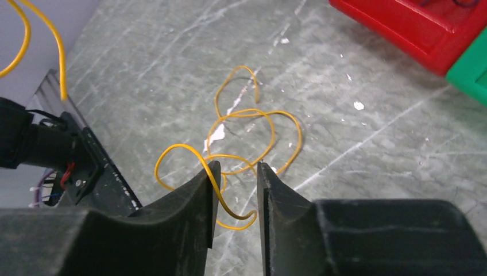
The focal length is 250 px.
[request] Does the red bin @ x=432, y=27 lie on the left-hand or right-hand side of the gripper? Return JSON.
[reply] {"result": "right"}
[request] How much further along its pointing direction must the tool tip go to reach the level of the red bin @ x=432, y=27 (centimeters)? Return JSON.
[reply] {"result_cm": 8}
